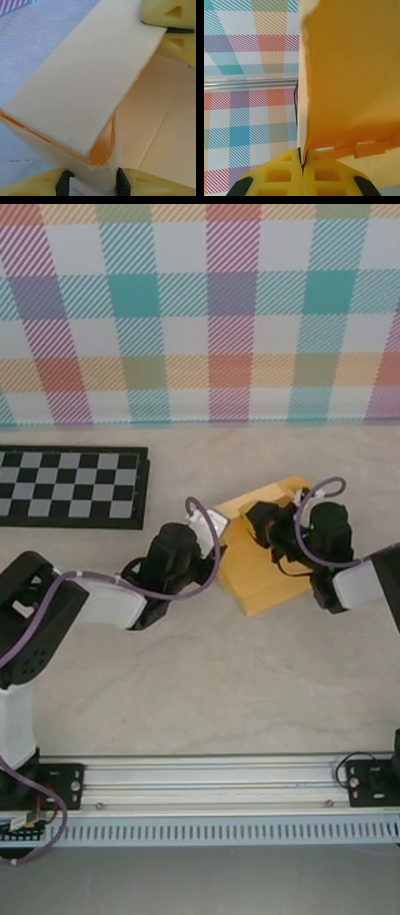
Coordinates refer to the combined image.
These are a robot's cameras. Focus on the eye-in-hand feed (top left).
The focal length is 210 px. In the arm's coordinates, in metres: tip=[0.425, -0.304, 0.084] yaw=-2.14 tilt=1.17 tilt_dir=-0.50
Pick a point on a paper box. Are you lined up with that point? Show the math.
Paper box: at (84, 95)
Spot straight below the gripper: (93, 179)
Offset right in the picture ≈ 0.003 m
Offset up in the picture ≈ 0.012 m
Picture right, in the arm's axes = (cos(yaw), sin(yaw)) = (cos(-2.14), sin(-2.14)) = (-0.539, -0.842)
Picture up, in the arm's axes = (-sin(yaw), cos(yaw)) = (0.842, -0.539)
Move = offset right × picture right + offset up × picture up = 0.003 × (-0.539, -0.842) + 0.012 × (0.842, -0.539) = (0.008, -0.009) m
Target = tip + move = (0.425, -0.304) + (0.008, -0.009) = (0.433, -0.313) m
Length of the move = √(0.008² + (-0.009)²) = 0.012 m
Lined up (within 0.02 m)? 0.012 < 0.02, so yes
